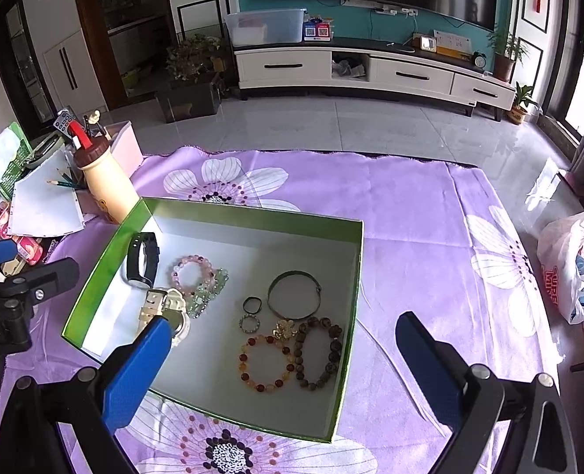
What's the depth to point (315, 122)?
=> That's 143.0 cm.
How far from point (315, 122) is point (188, 152)?
=> That's roughly 111.9 cm.
How far does the camera sit from point (385, 92)?
=> I'd estimate 155.6 cm.
Tell me the distance from the viewpoint to point (261, 409).
=> Its depth is about 21.7 cm.
I want the one farther from the camera, point (186, 170) or point (383, 393).
=> Point (186, 170) lies farther out.
Please tell me whether point (463, 329) or point (188, 152) is farther from the camera.
=> Probably point (188, 152).
Next, the distance between point (261, 409) and point (463, 329).
=> I get 23.7 cm.
